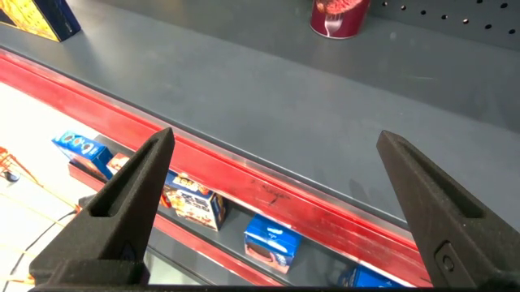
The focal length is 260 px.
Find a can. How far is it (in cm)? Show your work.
Position in the image: (338, 15)
Edges: (310, 19), (363, 19)
Size in pixels = 363 - 310 = 53 px
True size ≈ 6.9 cm
Depth = focal length × true size / size in pixels = 260 × 6.9 / 53 = 33.8 cm
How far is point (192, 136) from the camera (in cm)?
26.8
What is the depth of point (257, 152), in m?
0.251
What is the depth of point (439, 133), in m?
0.272
